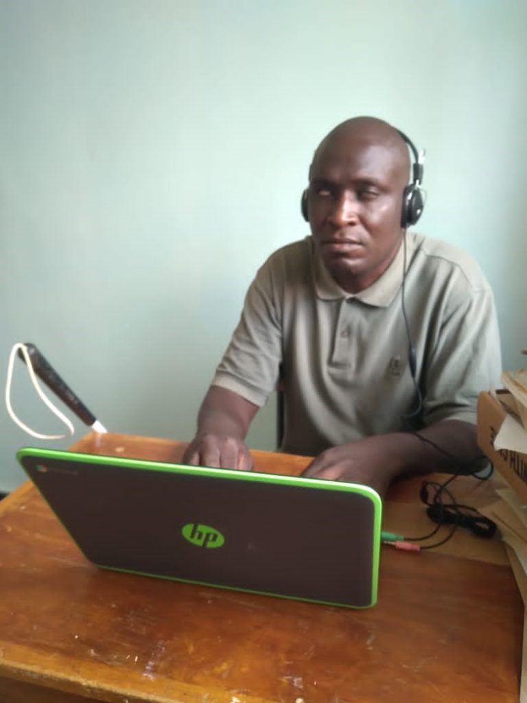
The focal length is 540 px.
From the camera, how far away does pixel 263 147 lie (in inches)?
55.9

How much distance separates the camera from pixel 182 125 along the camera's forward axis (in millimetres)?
1446

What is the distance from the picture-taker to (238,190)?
147 cm

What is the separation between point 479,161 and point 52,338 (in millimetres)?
1384

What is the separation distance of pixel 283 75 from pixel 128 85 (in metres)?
0.42

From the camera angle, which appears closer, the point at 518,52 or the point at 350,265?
the point at 350,265

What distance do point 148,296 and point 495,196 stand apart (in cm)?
100

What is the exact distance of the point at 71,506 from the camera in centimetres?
58

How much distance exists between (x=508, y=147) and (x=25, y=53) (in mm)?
1304

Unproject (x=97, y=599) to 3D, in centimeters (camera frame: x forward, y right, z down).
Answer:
(60, -18, 27)

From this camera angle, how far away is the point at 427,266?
1047 mm

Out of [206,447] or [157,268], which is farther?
[157,268]

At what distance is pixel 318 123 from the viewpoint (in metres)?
1.37

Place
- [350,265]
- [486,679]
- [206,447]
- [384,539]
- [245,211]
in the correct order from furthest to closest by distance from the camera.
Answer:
[245,211], [350,265], [206,447], [384,539], [486,679]

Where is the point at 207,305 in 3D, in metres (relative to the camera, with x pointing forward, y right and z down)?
(1.61, -0.17, -0.14)

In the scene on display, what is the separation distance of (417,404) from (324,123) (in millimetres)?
765

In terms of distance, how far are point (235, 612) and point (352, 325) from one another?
0.62 metres

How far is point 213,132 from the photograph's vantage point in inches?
56.5

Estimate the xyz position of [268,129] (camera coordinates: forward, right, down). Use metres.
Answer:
(1.40, 0.01, -0.58)

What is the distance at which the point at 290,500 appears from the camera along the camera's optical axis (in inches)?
18.2

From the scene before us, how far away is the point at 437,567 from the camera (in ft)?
2.04

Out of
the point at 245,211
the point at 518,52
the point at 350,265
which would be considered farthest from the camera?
the point at 245,211

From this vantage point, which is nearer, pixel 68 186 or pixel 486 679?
pixel 486 679
